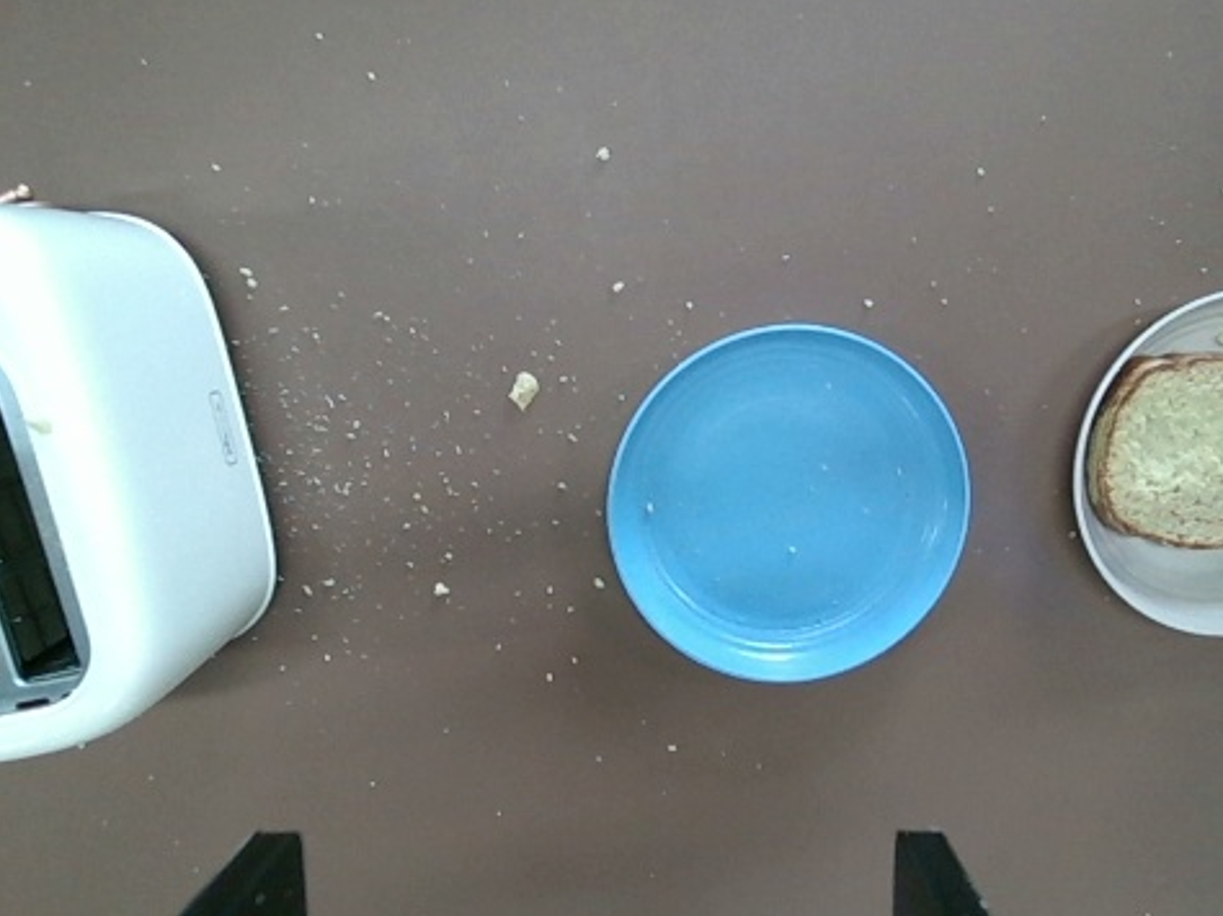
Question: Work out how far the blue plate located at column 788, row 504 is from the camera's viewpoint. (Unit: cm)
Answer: I'd estimate 55.8 cm.

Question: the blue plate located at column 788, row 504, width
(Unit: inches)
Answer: It measures about 7.7 in.

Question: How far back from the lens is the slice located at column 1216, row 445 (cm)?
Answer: It's roughly 55.4 cm from the lens.

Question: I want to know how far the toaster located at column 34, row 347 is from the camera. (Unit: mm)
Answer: The camera is 369 mm from the toaster located at column 34, row 347.

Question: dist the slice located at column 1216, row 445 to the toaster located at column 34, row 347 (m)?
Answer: Roughly 0.573 m in a straight line.

